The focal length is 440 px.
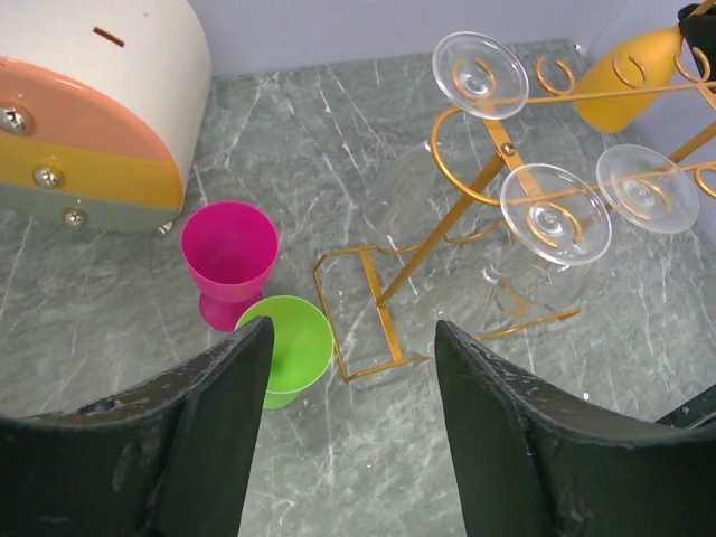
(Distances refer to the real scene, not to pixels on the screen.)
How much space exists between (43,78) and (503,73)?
325mm

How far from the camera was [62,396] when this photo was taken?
451mm

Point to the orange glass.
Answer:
(615,107)

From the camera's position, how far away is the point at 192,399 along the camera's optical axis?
9.4 cm

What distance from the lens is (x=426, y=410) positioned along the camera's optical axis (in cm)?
54.1

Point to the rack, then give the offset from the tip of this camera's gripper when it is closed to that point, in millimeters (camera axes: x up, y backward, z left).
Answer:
(448, 224), offset (57, -208, -73)

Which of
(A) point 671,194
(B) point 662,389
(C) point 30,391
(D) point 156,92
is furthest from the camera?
(B) point 662,389

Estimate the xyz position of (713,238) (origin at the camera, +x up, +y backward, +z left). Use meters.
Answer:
(0.060, -0.795, -0.654)

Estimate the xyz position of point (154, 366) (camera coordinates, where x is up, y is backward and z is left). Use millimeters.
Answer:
(-106, -484, 225)

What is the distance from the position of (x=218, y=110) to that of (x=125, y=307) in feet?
1.029

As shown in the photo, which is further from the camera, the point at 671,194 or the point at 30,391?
the point at 30,391

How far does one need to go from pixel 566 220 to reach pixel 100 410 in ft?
0.833

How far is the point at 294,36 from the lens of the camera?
2.140 feet

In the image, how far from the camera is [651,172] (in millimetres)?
286

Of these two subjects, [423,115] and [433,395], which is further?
[423,115]

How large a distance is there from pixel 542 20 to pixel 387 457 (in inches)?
33.12

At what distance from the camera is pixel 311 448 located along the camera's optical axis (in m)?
0.492

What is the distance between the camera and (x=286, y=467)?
18.82 inches

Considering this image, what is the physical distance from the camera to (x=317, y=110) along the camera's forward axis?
0.681 metres
